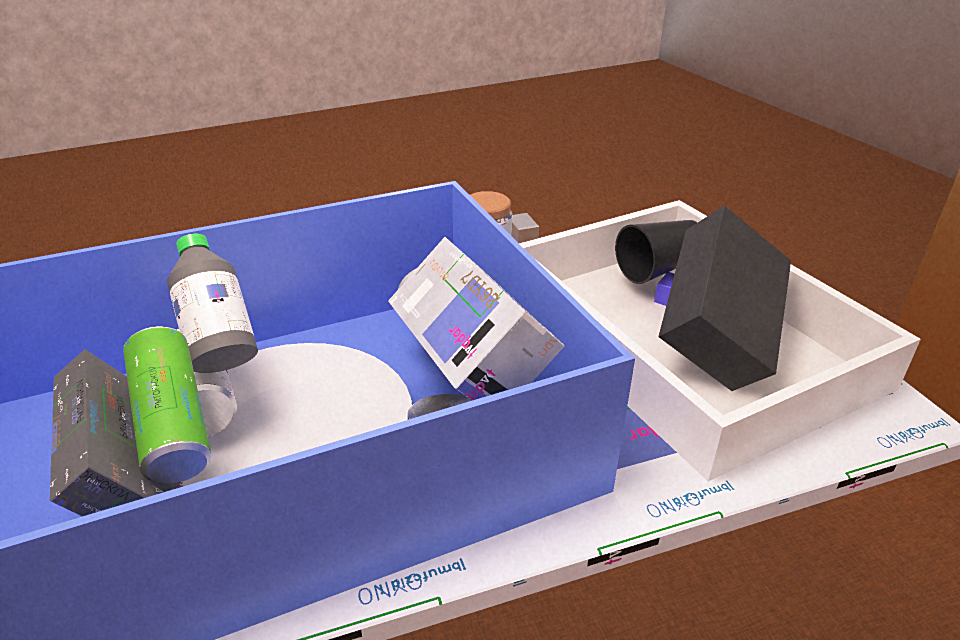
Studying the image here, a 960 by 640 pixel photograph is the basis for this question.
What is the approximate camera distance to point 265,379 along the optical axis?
33.67 inches

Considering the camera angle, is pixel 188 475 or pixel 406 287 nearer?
pixel 188 475

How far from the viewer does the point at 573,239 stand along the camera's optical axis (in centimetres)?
102.4

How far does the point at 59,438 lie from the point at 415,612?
32.2cm

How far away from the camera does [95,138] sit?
3.89 metres

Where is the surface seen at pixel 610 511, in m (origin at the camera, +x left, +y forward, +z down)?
(-0.127, 0.714, 0.187)

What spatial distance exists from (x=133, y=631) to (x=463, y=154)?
346.1 cm

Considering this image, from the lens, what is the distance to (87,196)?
3.39m

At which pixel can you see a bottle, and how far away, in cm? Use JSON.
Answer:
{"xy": [210, 308], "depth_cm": 70.4}

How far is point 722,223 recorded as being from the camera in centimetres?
86.4

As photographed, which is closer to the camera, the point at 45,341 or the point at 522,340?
the point at 522,340

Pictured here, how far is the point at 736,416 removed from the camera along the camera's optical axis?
716 mm

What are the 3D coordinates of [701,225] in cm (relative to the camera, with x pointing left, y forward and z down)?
(-27.3, 90.2, -11.6)

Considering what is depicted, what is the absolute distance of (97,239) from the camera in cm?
305.8

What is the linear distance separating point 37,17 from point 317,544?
3.88m

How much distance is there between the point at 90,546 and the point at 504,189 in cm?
311.3

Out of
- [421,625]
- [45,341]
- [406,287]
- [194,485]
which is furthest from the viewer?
[45,341]

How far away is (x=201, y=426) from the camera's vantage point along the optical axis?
595mm
